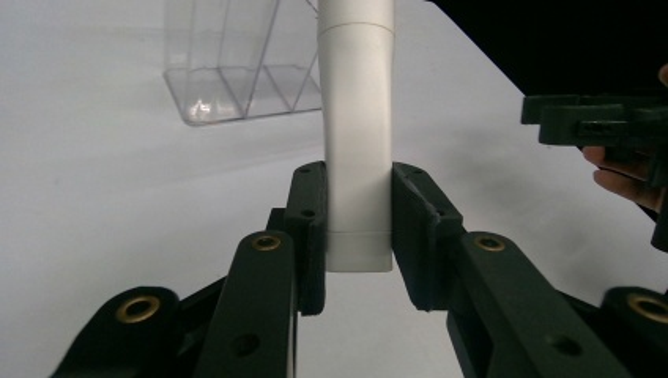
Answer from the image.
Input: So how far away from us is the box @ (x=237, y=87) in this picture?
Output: 8.9 inches or so.
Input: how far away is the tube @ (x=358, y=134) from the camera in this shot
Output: The tube @ (x=358, y=134) sits about 4.0 inches away.
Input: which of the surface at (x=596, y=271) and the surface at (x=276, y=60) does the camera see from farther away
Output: The surface at (x=596, y=271).
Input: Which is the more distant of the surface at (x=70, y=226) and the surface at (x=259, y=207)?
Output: The farther one is the surface at (x=259, y=207).
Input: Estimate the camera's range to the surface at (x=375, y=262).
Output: 4.0 inches or so.
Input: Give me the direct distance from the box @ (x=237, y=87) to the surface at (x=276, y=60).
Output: Around 1.2 inches, point to point.
